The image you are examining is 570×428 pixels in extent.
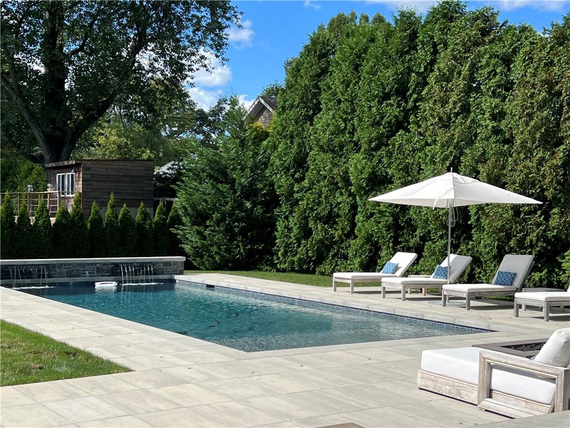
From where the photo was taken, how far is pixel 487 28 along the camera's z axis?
15.6m

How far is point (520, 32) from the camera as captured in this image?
1464 cm

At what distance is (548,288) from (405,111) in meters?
6.83

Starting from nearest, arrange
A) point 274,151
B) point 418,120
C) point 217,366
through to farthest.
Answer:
point 217,366 < point 418,120 < point 274,151

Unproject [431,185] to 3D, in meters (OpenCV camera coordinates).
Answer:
(2.86, -0.56, 13.15)

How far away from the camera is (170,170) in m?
34.2

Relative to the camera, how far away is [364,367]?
23.9ft

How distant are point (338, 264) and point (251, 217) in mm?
3742

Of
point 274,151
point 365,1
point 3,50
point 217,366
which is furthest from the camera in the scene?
point 3,50

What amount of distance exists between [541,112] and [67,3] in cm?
2329

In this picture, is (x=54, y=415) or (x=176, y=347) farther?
(x=176, y=347)

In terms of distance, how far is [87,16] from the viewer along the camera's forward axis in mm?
31031

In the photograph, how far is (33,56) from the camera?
101ft

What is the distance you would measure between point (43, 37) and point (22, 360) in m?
26.9

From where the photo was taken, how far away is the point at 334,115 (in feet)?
64.8

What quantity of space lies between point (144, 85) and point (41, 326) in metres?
25.7

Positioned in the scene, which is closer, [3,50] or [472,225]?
[472,225]

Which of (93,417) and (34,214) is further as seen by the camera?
(34,214)

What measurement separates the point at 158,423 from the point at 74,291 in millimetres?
12893

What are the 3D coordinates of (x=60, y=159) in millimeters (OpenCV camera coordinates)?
(-11271, -2724, 33781)

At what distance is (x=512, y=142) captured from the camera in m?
14.6

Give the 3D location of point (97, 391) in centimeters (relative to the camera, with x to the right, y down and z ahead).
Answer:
(-167, 158, 599)

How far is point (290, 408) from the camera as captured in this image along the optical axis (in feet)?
18.4
